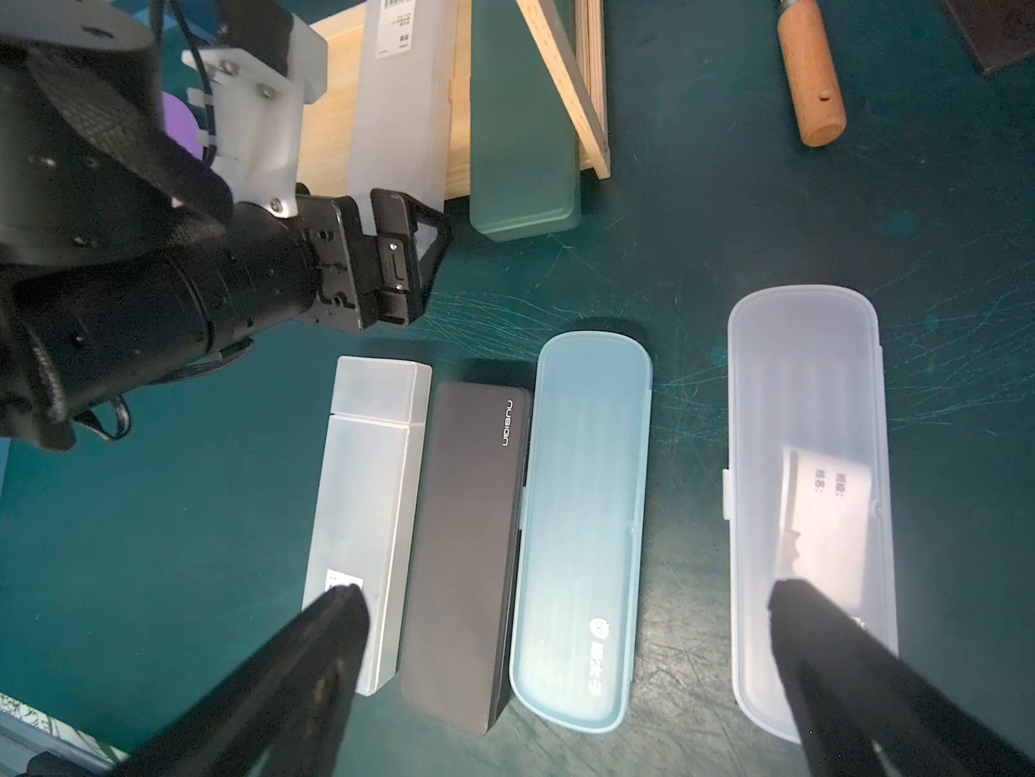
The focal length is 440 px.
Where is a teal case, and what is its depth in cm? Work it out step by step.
Location: (574, 638)
Endpoints: (521, 527), (641, 535)
Size in pixels = sqrt((641 - 521)^2 + (535 - 527)^2) = 120 px
True size ≈ 7.6 cm
Depth = focal length * true size / size in pixels = 440 * 7.6 / 120 = 27.9 cm
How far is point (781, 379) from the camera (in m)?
0.24
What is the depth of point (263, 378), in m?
0.39
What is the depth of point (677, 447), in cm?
27.0
